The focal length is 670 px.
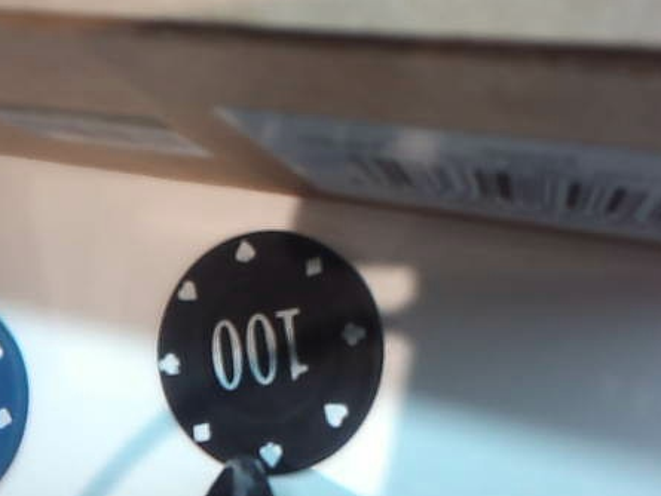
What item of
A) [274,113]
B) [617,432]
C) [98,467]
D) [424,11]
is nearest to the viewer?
[424,11]

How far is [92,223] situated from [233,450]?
4.9 cm

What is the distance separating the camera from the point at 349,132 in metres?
0.06

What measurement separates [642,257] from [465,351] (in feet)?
0.09

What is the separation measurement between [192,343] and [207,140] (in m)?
0.05

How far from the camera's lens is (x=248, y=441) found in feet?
0.36

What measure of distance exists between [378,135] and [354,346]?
2.00 inches

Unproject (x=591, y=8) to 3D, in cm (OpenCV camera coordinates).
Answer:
(1.5, -1.3, 3.8)

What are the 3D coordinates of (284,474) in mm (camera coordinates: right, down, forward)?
(-7, 35, 108)

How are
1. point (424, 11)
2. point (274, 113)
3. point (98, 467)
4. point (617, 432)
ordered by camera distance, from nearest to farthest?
point (424, 11) < point (274, 113) < point (617, 432) < point (98, 467)

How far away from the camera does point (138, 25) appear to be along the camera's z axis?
4.7 cm

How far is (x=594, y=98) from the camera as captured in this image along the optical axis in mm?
44

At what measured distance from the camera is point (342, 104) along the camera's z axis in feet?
0.18

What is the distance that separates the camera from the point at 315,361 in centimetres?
10.8

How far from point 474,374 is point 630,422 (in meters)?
0.02

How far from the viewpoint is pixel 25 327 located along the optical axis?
0.13 m

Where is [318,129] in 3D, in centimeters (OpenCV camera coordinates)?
(-0.1, -1.2, 6.5)

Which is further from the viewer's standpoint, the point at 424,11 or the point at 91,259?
the point at 91,259

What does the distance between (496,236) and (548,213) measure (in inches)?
0.72

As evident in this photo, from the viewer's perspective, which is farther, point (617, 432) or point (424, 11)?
point (617, 432)

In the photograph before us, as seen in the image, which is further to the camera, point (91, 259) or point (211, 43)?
point (91, 259)

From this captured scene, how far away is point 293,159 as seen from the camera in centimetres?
8.3

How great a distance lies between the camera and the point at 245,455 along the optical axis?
0.11 m
